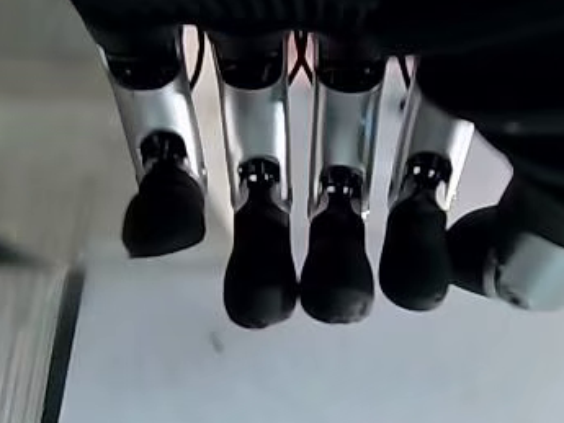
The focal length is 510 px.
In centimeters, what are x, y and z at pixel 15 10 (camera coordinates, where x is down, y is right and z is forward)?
(-5.7, -7.6, 15.8)

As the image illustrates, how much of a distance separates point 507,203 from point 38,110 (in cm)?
17.6

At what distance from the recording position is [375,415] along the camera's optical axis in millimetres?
1344

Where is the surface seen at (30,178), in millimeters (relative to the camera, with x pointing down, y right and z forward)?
(-15, -122, 261)

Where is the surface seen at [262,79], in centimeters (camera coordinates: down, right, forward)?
(-3.3, -0.5, 13.4)

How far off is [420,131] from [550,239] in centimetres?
4.2

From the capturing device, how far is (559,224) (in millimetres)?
94

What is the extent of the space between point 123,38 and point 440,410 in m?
1.429

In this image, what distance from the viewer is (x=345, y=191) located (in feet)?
0.541

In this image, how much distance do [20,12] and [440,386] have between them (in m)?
1.411

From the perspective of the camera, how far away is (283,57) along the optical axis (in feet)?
0.434

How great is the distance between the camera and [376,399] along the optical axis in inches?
53.56

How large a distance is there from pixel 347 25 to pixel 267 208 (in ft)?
0.260

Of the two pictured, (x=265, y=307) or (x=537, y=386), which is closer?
(x=265, y=307)

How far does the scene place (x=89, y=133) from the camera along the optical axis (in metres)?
0.220

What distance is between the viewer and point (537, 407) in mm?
1308

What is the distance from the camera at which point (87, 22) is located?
0.333 feet

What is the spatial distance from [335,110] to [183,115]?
0.040 meters

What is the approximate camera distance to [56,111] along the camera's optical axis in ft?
0.682
